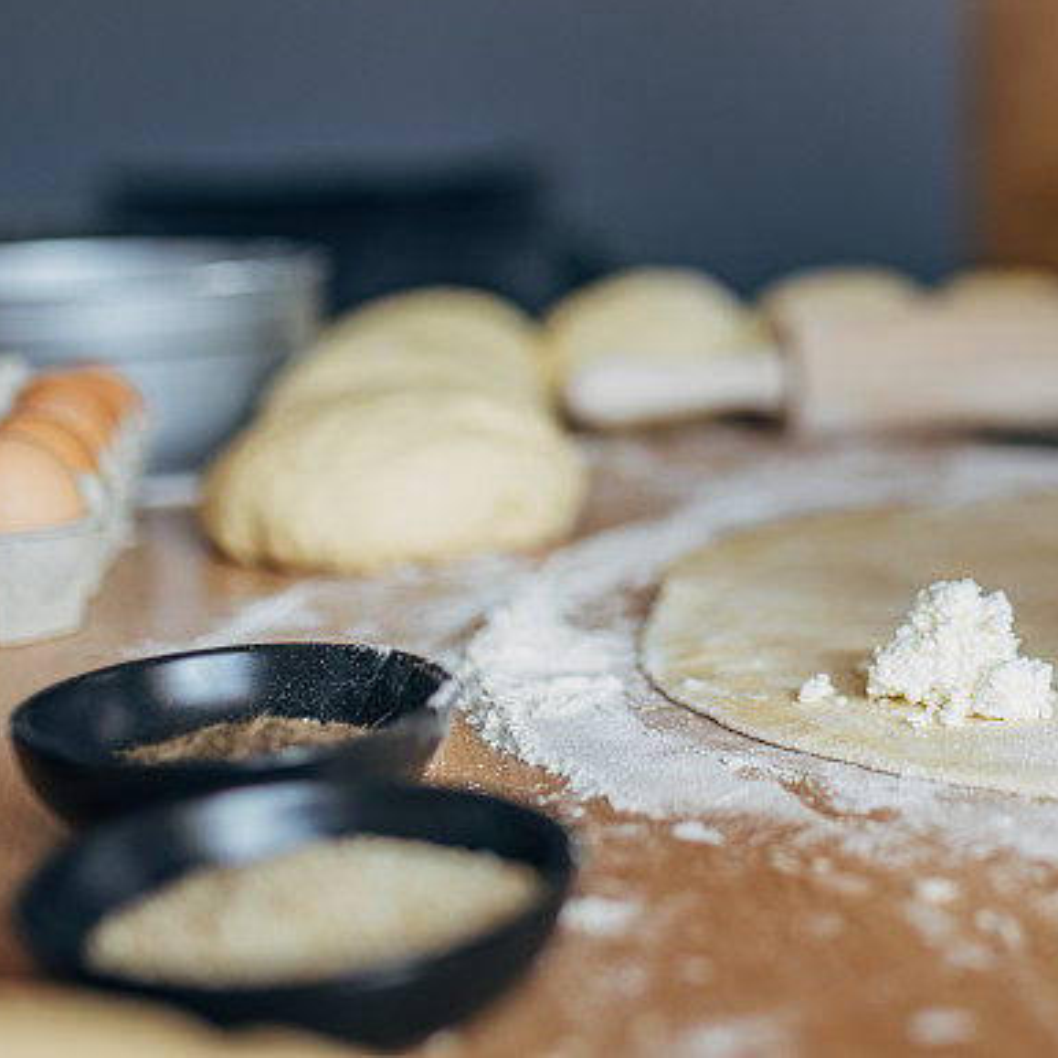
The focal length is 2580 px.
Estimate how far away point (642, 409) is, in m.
1.143
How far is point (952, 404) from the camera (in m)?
1.175
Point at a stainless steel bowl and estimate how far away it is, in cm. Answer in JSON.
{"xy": [105, 313], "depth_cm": 98.2}
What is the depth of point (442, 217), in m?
1.635
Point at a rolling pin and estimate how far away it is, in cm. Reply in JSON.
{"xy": [914, 371], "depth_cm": 117.7}
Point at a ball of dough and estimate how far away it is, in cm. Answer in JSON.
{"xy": [393, 481], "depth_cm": 89.2}
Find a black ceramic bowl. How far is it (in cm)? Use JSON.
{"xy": [272, 834], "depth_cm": 56.5}
